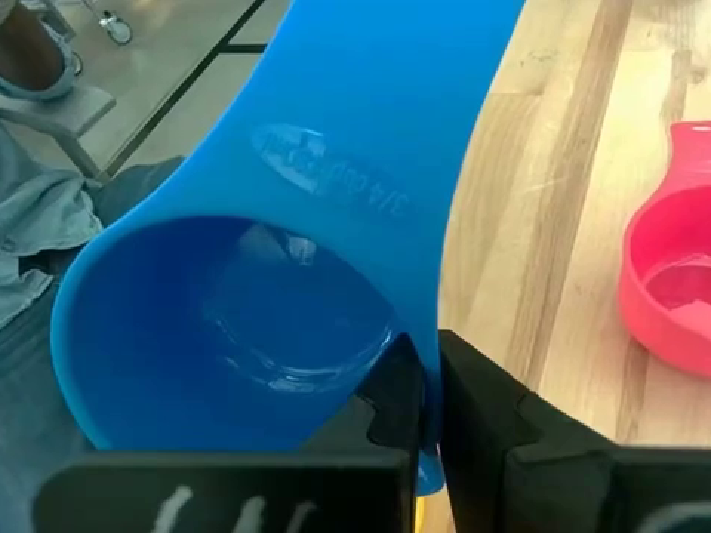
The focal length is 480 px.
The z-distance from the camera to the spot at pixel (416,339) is 0.090 meters.
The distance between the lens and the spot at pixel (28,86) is 0.725 meters.
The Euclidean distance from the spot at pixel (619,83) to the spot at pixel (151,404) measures 0.367 meters.
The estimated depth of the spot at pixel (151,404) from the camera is 0.125 meters.
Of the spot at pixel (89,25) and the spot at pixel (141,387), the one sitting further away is the spot at pixel (89,25).
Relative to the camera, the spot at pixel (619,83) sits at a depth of 0.339 meters.
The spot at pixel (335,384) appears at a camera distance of 0.136 meters.
